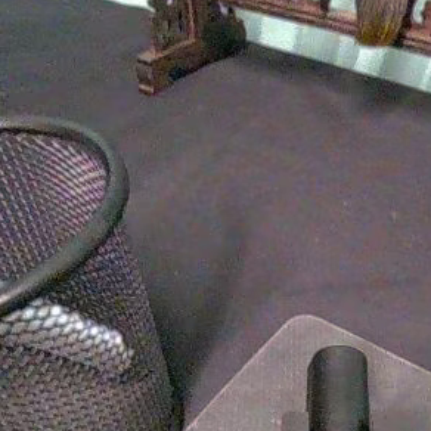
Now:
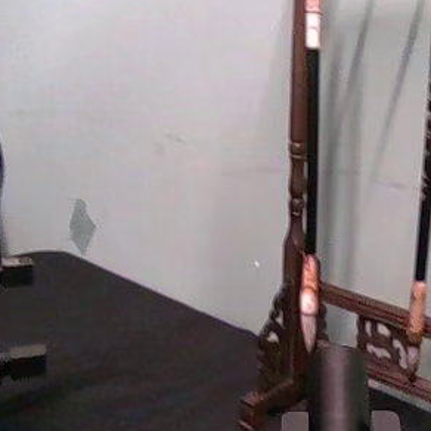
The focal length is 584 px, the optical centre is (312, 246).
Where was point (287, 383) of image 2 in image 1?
[188, 41]
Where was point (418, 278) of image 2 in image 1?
out of view
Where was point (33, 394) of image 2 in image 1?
out of view
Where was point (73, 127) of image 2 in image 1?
out of view
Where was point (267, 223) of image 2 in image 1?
out of view
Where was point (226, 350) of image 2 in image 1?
[120, 27]
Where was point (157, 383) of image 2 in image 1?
[41, 60]
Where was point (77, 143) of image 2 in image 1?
out of view
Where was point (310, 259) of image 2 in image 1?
out of view
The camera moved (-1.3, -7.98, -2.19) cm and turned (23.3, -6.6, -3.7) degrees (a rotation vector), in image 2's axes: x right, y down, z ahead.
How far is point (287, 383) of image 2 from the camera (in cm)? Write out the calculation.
Match in image 1: (188, 41)
Lens distortion: small
Corrected for the turn = (188, 41) rotated by (-23.3, 6.6, 3.7) degrees = (268, 283)
Shift in y = 283 - 383 = -100 px
Pixels from centre = 283 - 246 = 37 px
Depth = (focal length × move down - pixels from centre × move ahead) / shift = (584 × (-7.98) - 37 × (-2.19)) / (-100) = (-4660.32 - (-81.03)) / (-100) = -4579.29 / (-100) = 45.8 cm
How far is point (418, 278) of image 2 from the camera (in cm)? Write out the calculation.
Match in image 1: out of view, so can't triangulate
Depth by eye ≈ 35.1 cm
